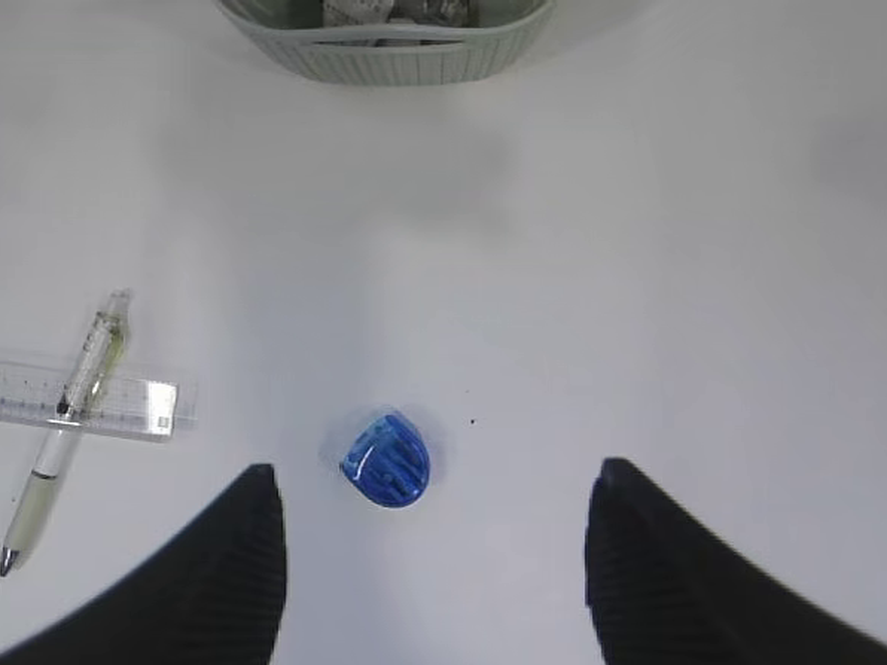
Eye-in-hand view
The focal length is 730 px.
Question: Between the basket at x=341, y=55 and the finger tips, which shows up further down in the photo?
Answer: The finger tips.

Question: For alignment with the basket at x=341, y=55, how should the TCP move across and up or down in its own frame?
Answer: Left: 0.032 metres / up: 0.051 metres.

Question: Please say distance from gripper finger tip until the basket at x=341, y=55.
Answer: Approximately 0.228 metres.

